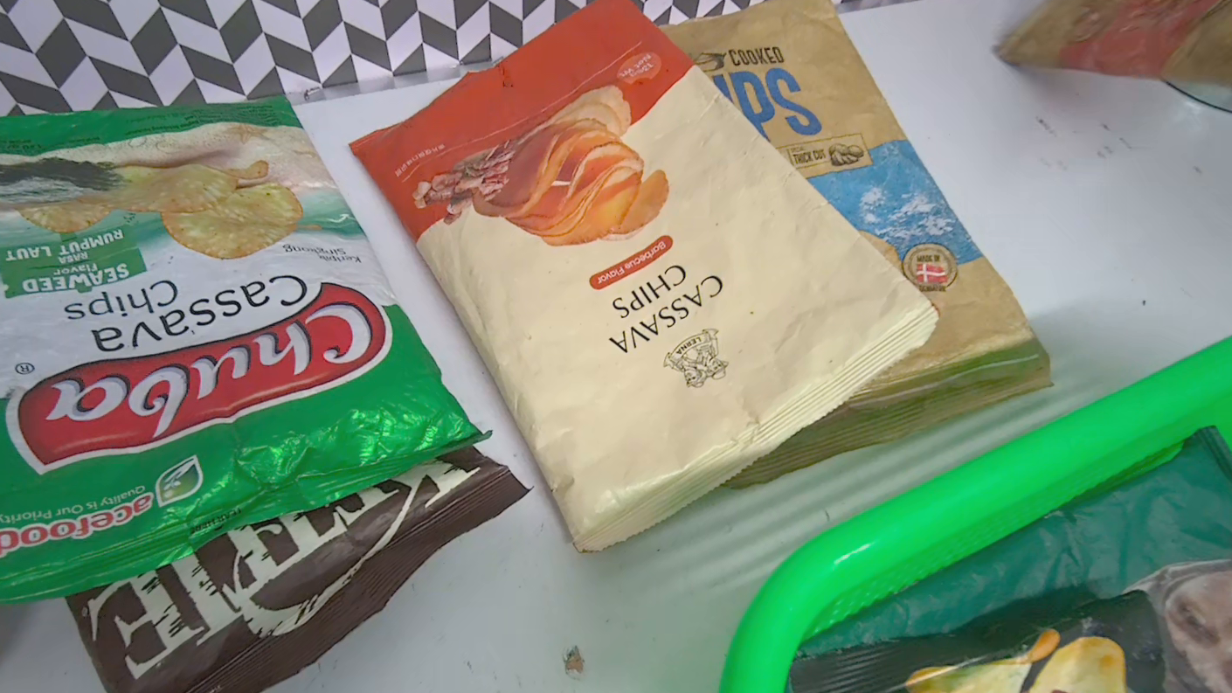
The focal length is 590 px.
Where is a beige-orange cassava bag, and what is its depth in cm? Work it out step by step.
Position in the image: (676, 306)
Opposite edges: (479, 348), (790, 164)
Size in pixels = sqrt((790 - 479)**2 + (348 - 164)**2) = 361 px
Real size ~ 18.9 cm
Distance from the camera = focal length * real size / size in pixels = 590 * 18.9 / 361 = 30.9 cm
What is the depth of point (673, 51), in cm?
36.5
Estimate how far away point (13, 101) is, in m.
0.361
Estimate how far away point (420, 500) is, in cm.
25.2
